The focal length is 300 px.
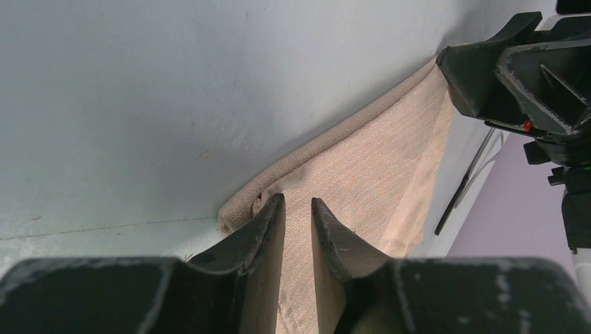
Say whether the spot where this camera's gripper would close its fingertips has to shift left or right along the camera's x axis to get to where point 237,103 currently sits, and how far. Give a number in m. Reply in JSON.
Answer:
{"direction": "left", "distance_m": 0.022}

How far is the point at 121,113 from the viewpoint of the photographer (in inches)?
3.45

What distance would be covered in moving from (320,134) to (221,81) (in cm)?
6.9

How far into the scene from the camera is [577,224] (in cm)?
27.0

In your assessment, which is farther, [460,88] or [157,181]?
[460,88]

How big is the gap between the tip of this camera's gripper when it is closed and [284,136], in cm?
3.4

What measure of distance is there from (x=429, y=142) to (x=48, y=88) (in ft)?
0.904

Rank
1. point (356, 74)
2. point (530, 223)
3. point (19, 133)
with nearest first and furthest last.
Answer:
point (19, 133) < point (356, 74) < point (530, 223)

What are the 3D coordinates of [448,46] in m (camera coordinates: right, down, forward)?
(0.114, -0.092, 0.224)

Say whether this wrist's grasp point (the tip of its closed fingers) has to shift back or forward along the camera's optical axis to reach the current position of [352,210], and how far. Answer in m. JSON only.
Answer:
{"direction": "forward", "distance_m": 0.070}

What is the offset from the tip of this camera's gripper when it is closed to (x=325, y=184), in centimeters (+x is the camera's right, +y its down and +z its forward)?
(1.8, -0.8, 2.8)

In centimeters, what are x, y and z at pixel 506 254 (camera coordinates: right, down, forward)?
(49.2, 20.2, 69.7)

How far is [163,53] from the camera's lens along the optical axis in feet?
0.294

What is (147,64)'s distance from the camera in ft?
0.287

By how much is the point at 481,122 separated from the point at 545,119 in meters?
0.244

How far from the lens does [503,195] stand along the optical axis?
716 millimetres

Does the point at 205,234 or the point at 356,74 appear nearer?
the point at 205,234

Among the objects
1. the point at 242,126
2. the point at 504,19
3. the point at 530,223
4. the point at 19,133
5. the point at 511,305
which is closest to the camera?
the point at 511,305

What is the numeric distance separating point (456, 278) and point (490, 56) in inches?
10.73

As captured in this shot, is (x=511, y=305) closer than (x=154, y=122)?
Yes

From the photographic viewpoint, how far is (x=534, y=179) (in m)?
0.685

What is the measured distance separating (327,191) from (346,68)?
7.1 centimetres

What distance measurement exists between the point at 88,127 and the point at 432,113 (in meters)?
0.245

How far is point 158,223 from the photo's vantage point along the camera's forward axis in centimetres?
11.1

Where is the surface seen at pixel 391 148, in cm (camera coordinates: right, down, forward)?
(7.0, -1.5, 22.2)

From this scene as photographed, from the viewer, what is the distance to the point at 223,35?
0.330 ft

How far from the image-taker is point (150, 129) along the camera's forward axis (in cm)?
9.6
